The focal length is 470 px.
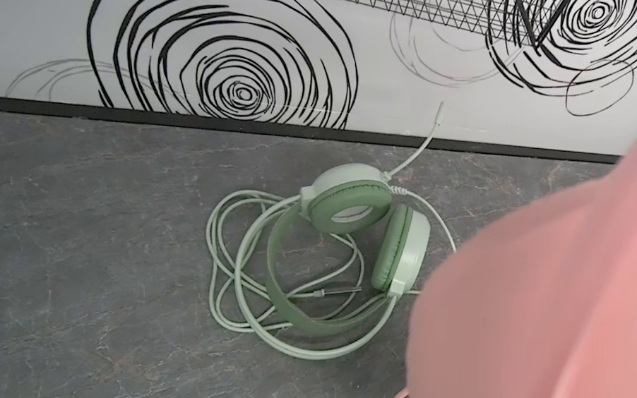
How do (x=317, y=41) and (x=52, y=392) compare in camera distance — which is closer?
(x=52, y=392)

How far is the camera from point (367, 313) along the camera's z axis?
1.866 feet

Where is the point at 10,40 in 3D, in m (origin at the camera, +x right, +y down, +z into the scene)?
(-0.315, -0.156, 0.652)

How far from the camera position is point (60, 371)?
1.675 ft

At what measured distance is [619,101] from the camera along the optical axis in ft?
2.45

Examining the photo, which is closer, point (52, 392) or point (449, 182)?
point (52, 392)

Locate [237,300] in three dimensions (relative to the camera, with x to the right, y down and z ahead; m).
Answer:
(-0.083, 0.108, 0.568)

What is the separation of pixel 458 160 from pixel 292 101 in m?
0.26

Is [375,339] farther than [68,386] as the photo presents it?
Yes

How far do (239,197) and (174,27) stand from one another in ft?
0.64

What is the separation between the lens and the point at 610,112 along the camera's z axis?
764 mm

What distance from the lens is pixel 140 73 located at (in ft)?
2.26

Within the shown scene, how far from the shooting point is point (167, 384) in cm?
51.2

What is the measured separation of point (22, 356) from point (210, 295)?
0.16 meters

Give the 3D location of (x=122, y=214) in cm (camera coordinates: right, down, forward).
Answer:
(-20.4, 2.1, 60.9)

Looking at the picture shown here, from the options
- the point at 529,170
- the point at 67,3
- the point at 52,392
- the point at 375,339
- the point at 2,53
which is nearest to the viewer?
the point at 52,392

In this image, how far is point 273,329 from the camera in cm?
55.2

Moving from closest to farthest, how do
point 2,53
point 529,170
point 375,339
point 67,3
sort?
point 375,339 → point 67,3 → point 2,53 → point 529,170

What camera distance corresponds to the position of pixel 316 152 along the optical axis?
701 mm

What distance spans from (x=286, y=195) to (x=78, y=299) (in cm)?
23.9

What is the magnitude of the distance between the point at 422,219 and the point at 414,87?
24.7 cm

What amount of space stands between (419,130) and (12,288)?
53.7cm

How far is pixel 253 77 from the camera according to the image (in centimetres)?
69.9
